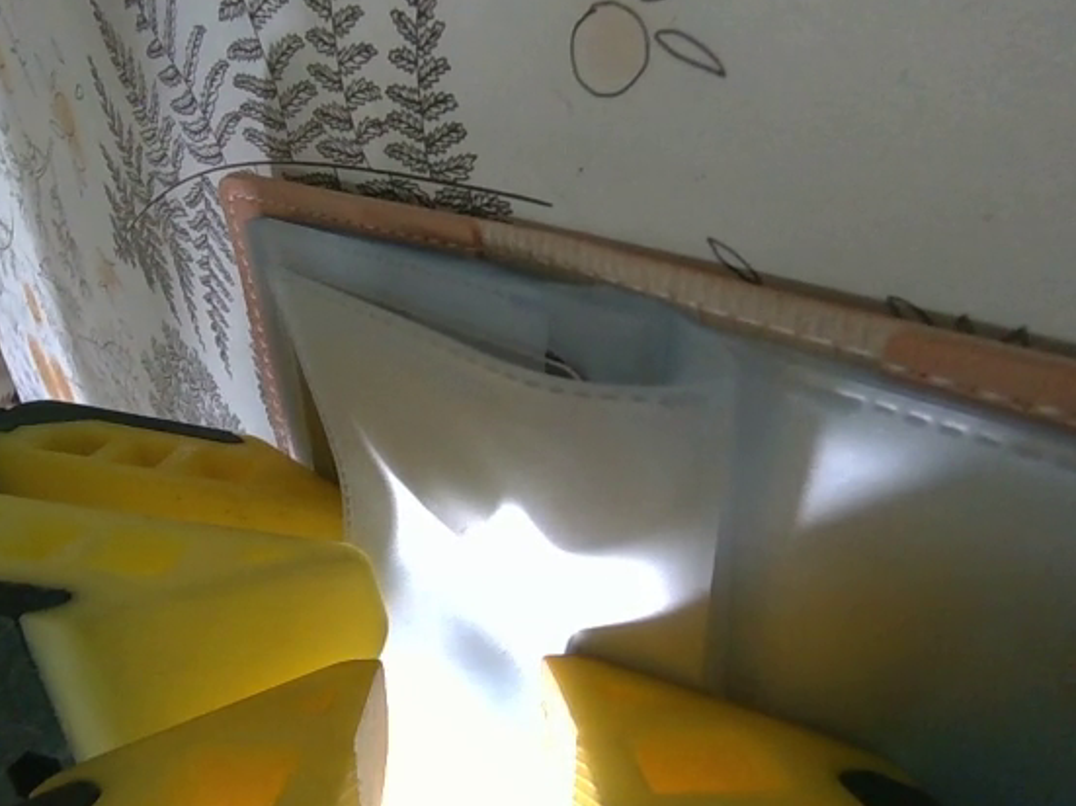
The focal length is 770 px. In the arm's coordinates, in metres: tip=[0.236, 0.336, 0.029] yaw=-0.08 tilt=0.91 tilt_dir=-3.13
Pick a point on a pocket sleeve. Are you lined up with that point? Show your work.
Pocket sleeve: pixel (491, 502)
Where the gripper would land, going straight down: (542, 642)
Offset right in the image: about -0.009 m
Offset up in the image: about 0.018 m
Image right, in the arm's axes = (cos(yaw), sin(yaw)) = (cos(-0.08), sin(-0.08)) = (0.997, -0.080)
Image up, in the arm's axes = (-sin(yaw), cos(yaw)) = (0.080, 0.997)
Move = offset right * image right + offset up * image up = -0.009 * (0.997, -0.080) + 0.018 * (0.080, 0.997) = (-0.008, 0.019) m
Goal = tip + move = (0.236, 0.336) + (-0.008, 0.019) = (0.228, 0.355) m
Length of the move = sqrt((-0.008)^2 + 0.019^2) = 0.021 m
Lined up (within 0.02 m)? 0.021 >= 0.02, so no
